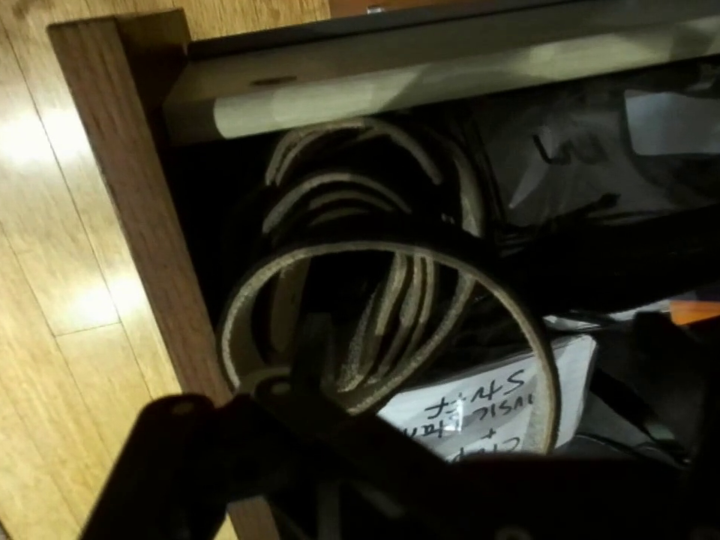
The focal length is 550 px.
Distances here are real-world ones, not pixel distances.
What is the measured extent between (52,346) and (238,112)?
4.094 feet

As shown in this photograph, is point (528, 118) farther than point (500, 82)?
Yes

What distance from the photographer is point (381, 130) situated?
18.9 centimetres

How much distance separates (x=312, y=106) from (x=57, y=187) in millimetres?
1085

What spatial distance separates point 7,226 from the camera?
43.11 inches

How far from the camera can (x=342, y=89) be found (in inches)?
6.67

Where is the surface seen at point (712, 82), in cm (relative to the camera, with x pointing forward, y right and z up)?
(25.9, 16.9, 9.0)

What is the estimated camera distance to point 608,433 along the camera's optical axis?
0.980 feet

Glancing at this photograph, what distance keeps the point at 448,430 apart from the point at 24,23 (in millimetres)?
1059

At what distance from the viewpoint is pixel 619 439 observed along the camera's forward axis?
0.297 metres

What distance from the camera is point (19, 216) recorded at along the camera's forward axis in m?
1.092

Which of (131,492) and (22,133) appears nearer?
(131,492)

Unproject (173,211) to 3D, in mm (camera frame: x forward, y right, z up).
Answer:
(153, -51, 16)

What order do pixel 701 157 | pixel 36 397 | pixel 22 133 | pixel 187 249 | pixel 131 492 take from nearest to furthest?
pixel 131 492, pixel 187 249, pixel 701 157, pixel 22 133, pixel 36 397

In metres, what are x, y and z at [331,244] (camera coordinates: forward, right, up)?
(0.164, -0.009, 0.008)

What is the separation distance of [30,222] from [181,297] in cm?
111.3

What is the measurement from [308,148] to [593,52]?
0.102m

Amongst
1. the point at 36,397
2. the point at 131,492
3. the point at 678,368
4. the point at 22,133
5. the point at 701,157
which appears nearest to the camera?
the point at 131,492

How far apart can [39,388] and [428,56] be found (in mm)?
1344

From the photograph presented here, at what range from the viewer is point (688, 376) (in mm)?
128

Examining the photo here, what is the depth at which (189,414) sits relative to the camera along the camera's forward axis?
106 mm

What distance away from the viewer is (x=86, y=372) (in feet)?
4.158

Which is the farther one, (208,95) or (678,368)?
(208,95)
